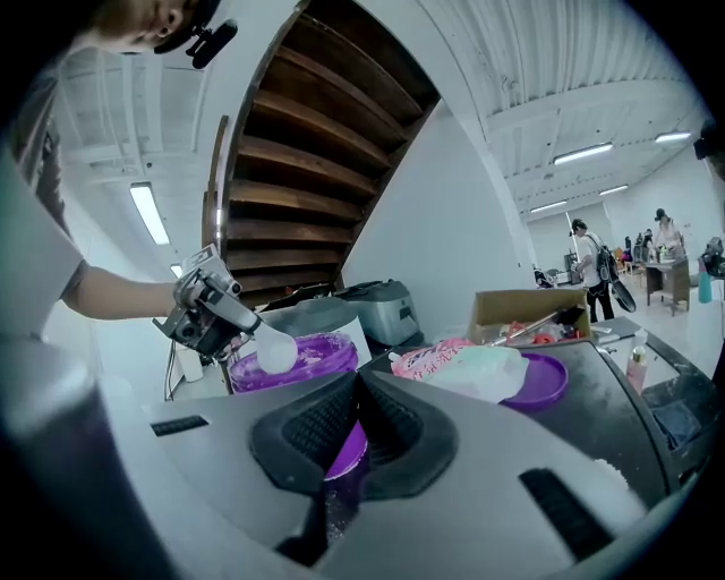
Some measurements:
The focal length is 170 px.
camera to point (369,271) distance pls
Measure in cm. 174
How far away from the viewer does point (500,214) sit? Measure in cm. 96
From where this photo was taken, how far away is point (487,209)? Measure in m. 1.00
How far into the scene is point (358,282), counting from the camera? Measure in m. 1.86
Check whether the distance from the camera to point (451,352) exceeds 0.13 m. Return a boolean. True
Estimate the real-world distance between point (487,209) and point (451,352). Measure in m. 1.23
